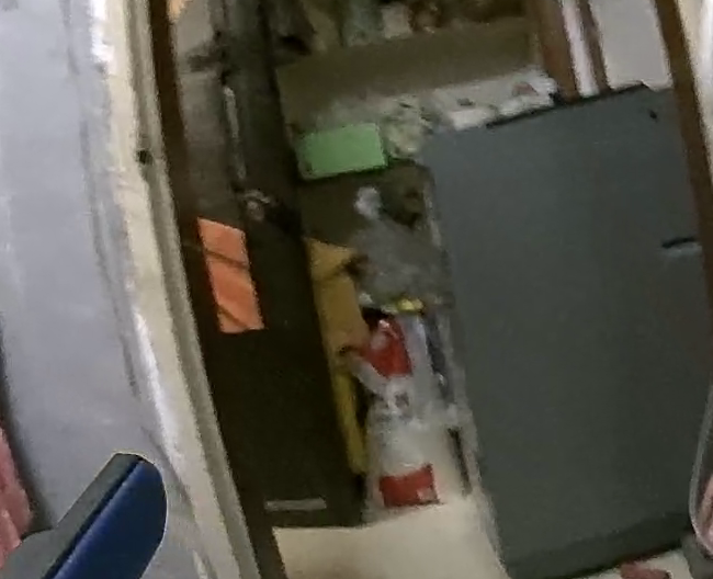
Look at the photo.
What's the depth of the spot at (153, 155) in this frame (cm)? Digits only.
79.6
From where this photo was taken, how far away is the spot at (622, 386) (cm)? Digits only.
109.3
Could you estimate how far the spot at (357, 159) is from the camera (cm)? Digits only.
185.6
